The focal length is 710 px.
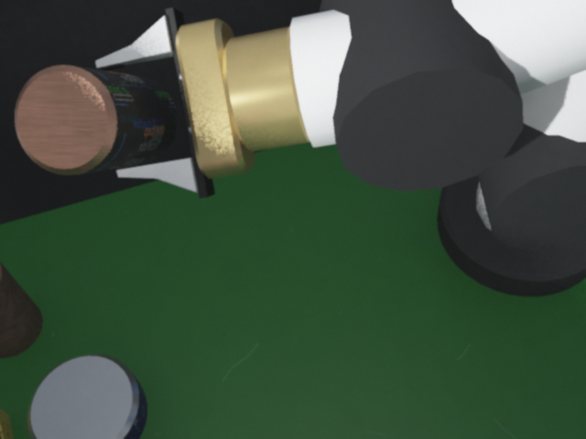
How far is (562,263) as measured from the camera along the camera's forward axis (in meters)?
0.57

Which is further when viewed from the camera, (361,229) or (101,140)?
(361,229)

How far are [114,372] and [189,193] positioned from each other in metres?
0.20

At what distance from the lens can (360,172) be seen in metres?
0.44

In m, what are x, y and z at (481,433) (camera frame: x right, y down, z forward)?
(0.141, 0.161, 0.533)

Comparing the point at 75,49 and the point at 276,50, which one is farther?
the point at 75,49

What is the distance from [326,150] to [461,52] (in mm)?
323

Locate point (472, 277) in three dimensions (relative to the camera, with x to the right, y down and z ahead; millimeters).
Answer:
(151, 49, 599)

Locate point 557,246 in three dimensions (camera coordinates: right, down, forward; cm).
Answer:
(20.3, 2.1, 54.4)

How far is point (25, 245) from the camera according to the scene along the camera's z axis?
65.8 cm

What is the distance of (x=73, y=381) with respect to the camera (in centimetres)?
54.2

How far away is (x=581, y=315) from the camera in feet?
1.90

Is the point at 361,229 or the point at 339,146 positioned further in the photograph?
the point at 361,229

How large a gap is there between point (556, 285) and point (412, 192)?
15.4 cm

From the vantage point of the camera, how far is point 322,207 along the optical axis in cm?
65.7

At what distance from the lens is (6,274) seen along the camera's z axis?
55.2 centimetres

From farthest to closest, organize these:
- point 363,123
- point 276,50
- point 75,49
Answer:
1. point 75,49
2. point 276,50
3. point 363,123

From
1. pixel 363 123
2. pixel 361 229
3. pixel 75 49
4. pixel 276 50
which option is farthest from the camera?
pixel 75 49

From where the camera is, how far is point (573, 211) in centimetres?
50.5

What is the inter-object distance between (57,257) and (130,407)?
0.18 meters

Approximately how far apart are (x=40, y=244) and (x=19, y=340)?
0.346ft

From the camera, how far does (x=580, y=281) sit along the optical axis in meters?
0.59

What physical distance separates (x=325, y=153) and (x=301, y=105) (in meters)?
0.27
